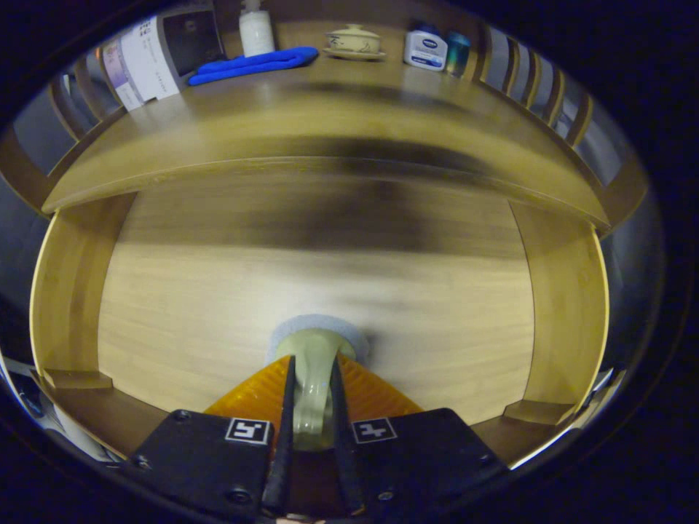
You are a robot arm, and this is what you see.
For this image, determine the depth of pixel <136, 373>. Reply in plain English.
Roughly 137 mm from the viewpoint.
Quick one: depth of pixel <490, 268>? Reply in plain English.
Around 234 mm.
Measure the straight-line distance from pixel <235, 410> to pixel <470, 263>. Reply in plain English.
Close to 252 mm.
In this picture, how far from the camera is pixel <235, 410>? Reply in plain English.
70 mm from the camera.
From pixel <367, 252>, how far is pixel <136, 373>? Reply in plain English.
roughly 292 mm
